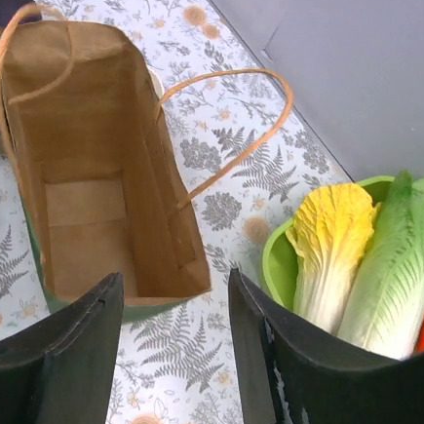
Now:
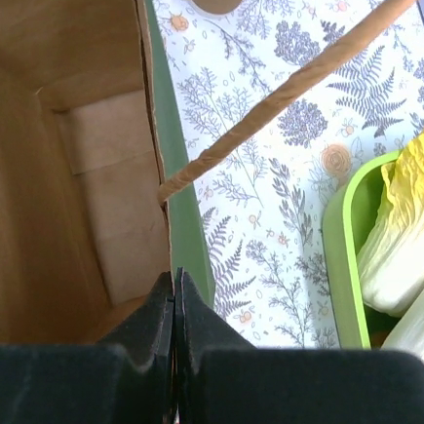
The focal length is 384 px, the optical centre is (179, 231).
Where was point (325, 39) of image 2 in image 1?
[219, 142]
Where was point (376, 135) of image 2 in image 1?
[282, 201]
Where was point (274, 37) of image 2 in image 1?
[180, 154]
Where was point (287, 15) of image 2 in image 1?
[185, 134]
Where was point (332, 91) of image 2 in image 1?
[237, 178]
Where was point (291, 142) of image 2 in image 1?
[218, 228]
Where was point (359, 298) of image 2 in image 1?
hidden
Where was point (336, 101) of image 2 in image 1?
[243, 185]
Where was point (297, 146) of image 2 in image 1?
[223, 229]
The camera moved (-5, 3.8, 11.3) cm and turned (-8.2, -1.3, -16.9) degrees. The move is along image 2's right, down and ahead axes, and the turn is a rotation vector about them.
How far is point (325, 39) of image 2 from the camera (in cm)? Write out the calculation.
In image 1: (219, 142)
Lens distortion: small
Without the rotation = (219, 142) rotated by (8.2, 1.3, 16.9) degrees = (263, 100)
Parallax in x = 263 - 325 = -62 px
Pixels from centre = 263 - 179 = 84 px
Depth = (focal length · move right - pixels from centre · move ahead) / parallax = (384 · (-5) - 84 · 11.3) / (-62) = (-1920 - 949.2) / (-62) = -2869.2 / (-62) = 46.3 cm
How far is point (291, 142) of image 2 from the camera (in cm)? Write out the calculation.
In image 1: (218, 228)
Lens distortion: small
Without the rotation = (218, 228) rotated by (8.2, 1.3, 16.9) degrees = (234, 186)
Parallax in x = 234 - 291 = -57 px
Pixels from centre = 234 - 179 = 55 px
Depth = (focal length · move right - pixels from centre · move ahead) / parallax = (384 · (-5) - 55 · 11.3) / (-57) = (-1920 - 621.5) / (-57) = -2541.5 / (-57) = 44.6 cm
